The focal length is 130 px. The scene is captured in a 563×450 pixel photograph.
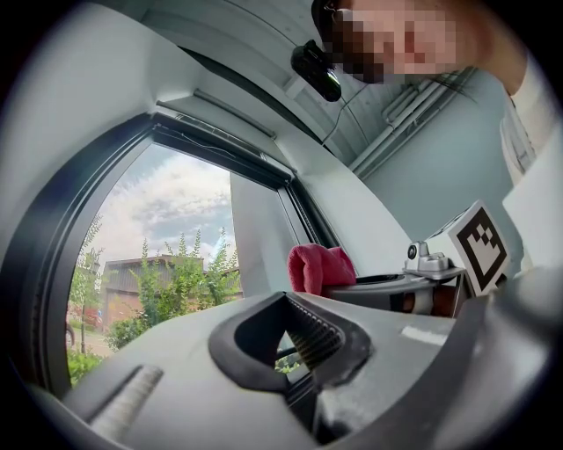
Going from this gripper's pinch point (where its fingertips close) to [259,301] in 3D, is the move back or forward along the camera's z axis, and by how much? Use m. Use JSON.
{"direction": "back", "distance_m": 0.024}

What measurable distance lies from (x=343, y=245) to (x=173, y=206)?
2.523 meters

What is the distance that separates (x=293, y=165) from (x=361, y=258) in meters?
0.673

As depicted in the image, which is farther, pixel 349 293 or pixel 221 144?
pixel 221 144

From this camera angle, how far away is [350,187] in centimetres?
50.8

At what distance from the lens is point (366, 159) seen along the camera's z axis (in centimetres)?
159.6

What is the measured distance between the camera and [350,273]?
140 mm

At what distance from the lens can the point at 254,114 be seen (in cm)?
89.8

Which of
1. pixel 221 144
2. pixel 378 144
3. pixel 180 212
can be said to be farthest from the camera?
pixel 180 212

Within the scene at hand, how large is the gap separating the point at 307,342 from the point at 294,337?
0.018 meters

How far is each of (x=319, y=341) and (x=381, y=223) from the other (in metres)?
0.469

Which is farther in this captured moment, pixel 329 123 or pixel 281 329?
pixel 329 123

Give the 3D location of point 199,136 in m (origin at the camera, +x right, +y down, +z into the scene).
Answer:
(-0.316, -0.335, 0.396)

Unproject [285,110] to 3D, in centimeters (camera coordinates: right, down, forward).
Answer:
(2.1, -110.8, 103.9)

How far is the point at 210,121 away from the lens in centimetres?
40.9

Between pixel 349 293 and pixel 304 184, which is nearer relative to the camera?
pixel 349 293

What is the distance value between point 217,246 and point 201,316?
8.474ft

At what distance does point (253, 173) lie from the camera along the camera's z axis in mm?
616

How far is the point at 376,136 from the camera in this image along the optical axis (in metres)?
1.685

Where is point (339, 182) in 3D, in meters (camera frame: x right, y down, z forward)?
(0.249, -0.193, 0.552)

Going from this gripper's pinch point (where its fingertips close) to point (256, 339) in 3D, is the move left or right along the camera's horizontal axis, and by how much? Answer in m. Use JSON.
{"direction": "left", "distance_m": 0.025}

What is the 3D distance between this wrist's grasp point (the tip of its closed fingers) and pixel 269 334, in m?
0.043

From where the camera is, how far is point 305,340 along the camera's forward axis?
0.077m

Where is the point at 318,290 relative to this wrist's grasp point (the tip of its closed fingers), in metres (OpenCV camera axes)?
(0.026, 0.010, 0.009)

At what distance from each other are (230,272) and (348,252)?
2.294 meters

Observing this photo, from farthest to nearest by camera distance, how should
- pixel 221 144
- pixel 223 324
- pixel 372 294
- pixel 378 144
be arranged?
pixel 378 144 → pixel 221 144 → pixel 372 294 → pixel 223 324

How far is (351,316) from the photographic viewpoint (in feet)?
0.206
